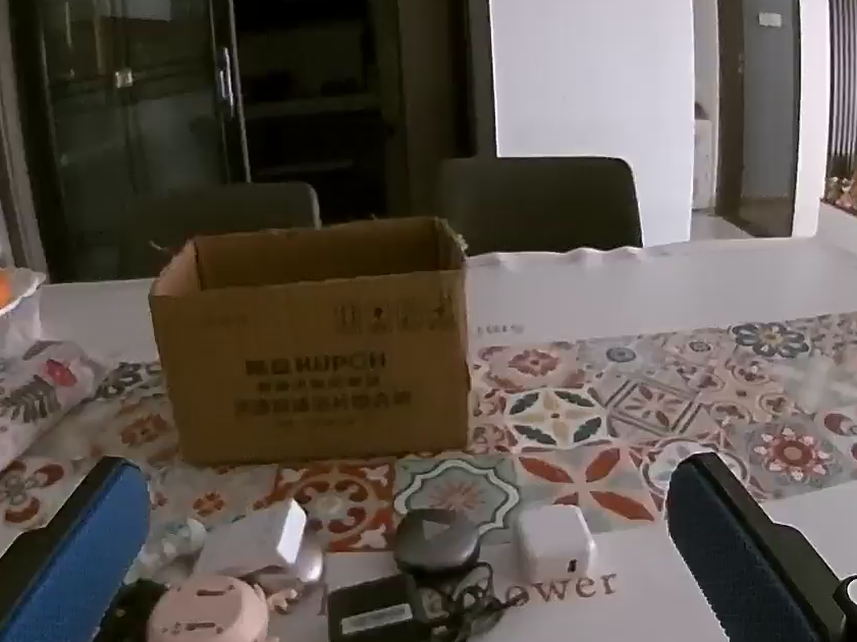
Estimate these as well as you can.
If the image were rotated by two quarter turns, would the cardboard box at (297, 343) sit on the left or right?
Right.
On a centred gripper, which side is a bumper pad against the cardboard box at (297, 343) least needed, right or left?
Right.
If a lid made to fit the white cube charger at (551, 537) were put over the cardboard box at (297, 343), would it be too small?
Yes.
